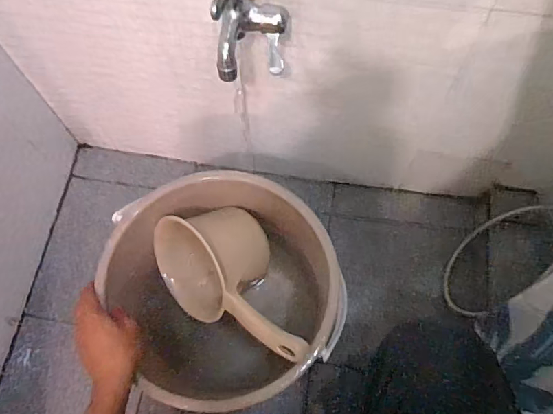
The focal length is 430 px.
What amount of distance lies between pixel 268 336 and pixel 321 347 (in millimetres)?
64

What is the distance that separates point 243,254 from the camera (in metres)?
0.57

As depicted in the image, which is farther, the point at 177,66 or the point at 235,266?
the point at 177,66

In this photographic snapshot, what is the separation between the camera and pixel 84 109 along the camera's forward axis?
805 mm

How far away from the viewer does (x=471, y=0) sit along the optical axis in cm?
48.5

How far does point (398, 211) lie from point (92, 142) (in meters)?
0.62

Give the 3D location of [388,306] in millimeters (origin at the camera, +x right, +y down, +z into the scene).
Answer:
(213, 191, 792)

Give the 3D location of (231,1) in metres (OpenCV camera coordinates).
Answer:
(-0.047, -0.212, 0.473)

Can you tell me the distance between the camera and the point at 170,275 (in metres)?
0.62

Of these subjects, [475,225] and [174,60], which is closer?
[174,60]

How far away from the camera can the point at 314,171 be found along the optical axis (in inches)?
32.53

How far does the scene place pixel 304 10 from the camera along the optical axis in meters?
0.54

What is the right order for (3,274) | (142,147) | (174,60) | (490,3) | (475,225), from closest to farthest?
1. (490,3)
2. (174,60)
3. (3,274)
4. (475,225)
5. (142,147)

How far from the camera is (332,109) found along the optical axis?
2.256 feet

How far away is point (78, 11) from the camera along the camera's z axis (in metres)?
0.61

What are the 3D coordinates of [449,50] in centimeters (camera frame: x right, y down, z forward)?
(21.3, -19.0, 54.6)

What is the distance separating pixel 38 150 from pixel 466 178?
760mm

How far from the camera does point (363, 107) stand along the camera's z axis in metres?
0.67

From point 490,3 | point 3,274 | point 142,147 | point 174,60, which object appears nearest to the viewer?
point 490,3

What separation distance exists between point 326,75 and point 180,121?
0.28 metres

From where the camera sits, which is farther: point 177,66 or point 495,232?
point 495,232

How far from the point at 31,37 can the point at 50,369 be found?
541 millimetres

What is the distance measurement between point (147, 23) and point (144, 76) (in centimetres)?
11.6
